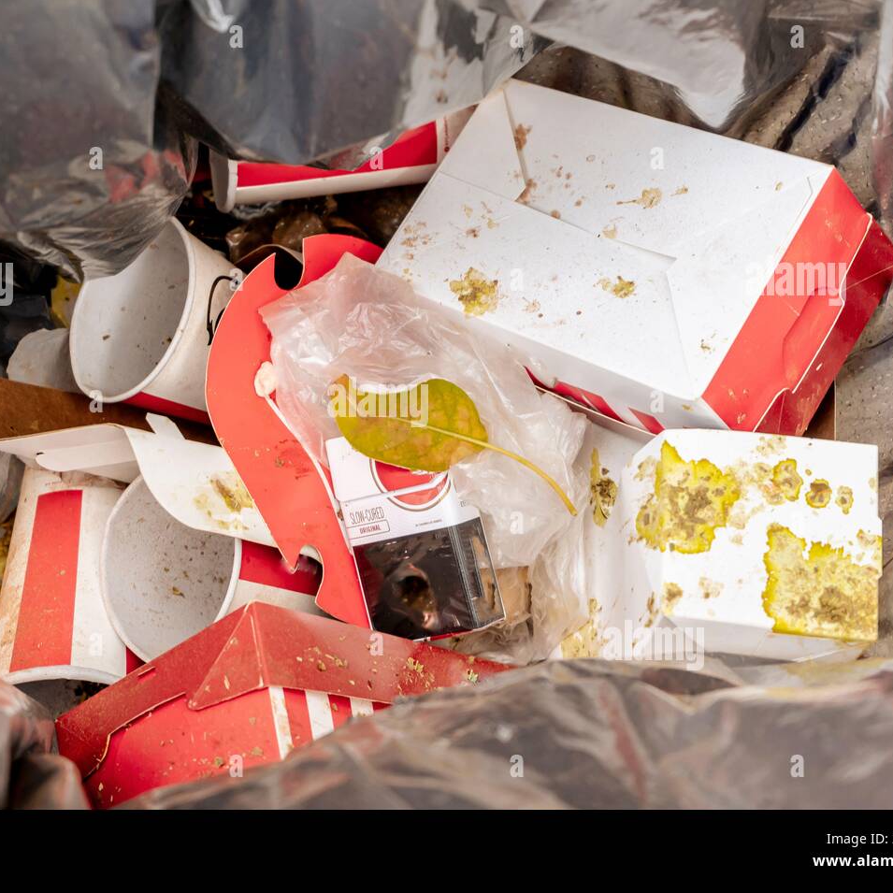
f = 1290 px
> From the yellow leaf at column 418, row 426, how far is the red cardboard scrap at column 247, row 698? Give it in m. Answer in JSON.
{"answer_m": 0.145}
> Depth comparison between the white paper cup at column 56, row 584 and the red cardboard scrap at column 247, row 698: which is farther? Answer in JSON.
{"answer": "white paper cup"}
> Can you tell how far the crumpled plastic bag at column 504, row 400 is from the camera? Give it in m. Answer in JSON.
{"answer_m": 0.583}
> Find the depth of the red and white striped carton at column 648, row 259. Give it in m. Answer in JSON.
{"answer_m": 0.559}
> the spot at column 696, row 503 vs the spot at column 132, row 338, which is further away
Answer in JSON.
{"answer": "spot at column 132, row 338"}
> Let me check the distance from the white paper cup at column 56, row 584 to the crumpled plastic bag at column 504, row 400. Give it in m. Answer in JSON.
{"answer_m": 0.222}
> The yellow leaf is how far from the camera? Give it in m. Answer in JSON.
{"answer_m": 0.566}
